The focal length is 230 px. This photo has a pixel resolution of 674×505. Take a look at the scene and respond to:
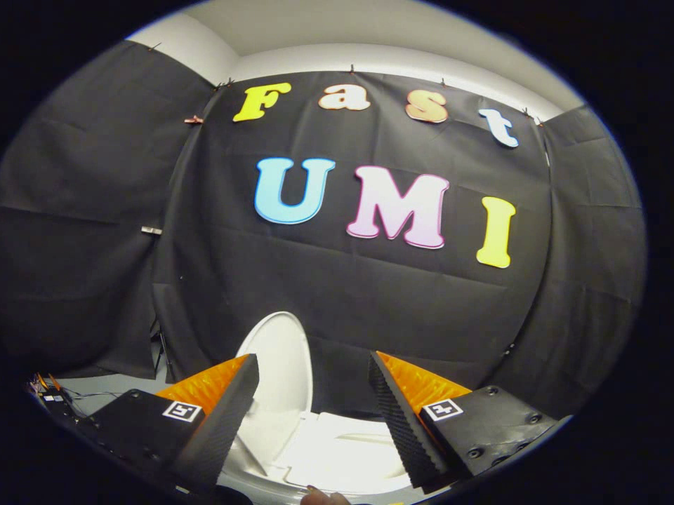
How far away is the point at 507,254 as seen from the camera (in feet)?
2.460

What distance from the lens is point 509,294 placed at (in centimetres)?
74.1

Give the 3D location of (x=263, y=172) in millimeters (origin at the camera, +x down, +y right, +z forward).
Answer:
(-420, -322, 942)

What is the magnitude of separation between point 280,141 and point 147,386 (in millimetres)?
1846

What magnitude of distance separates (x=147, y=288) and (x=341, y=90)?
1.616 meters

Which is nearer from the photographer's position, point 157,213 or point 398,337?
point 398,337

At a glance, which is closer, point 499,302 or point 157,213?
point 499,302

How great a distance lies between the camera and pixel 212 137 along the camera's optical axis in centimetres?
101.7

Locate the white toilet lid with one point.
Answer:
(283, 372)

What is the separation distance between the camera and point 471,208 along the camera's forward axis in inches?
30.93

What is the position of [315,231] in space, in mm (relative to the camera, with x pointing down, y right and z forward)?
(-95, -81, 879)

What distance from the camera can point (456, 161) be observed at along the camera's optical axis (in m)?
0.808

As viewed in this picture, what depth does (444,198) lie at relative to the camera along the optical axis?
0.807 m

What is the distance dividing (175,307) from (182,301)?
6.4 cm

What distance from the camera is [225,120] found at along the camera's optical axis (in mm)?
1020

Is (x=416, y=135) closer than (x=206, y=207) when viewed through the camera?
Yes

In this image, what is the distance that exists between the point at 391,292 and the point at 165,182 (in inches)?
50.74

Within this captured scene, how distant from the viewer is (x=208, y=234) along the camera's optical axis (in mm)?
964
